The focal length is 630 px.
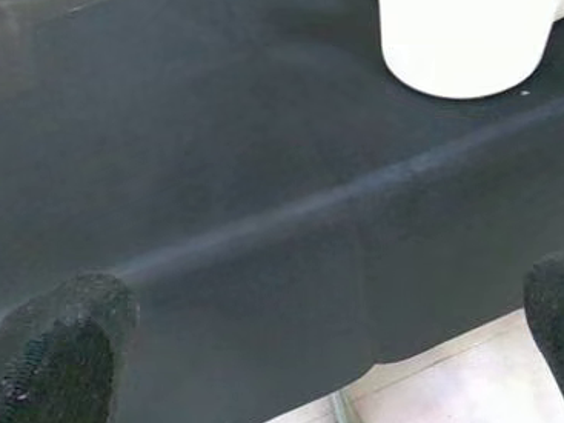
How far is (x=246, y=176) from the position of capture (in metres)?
0.277

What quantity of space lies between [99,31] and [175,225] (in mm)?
151

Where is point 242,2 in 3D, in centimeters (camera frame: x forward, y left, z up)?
(35.3, 2.3, 11.8)

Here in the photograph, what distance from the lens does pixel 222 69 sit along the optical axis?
32.1 cm

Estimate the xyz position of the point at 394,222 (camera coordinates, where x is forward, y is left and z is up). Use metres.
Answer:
(0.276, -0.049, -0.005)

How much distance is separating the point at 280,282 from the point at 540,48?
0.151 metres

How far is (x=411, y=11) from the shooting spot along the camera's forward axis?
0.253m

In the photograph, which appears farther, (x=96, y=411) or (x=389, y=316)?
(x=389, y=316)

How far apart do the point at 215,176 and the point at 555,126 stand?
0.150m

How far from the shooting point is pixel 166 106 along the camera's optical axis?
310 mm

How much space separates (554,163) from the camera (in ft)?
0.920

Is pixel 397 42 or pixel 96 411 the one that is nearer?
pixel 96 411

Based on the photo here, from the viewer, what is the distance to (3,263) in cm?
26.8

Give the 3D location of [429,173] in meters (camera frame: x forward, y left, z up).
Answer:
(0.268, -0.063, 0.017)

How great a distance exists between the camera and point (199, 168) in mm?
284

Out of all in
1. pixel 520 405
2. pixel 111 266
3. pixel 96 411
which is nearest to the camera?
pixel 96 411

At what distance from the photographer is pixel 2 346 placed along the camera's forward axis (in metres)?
0.072

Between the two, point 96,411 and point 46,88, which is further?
point 46,88

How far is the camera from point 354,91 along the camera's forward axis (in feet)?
0.977

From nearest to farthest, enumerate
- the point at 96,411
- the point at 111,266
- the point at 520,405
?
the point at 96,411 < the point at 111,266 < the point at 520,405

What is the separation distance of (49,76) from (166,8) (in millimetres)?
76

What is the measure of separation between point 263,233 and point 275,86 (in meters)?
0.083

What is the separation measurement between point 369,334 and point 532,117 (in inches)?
5.07
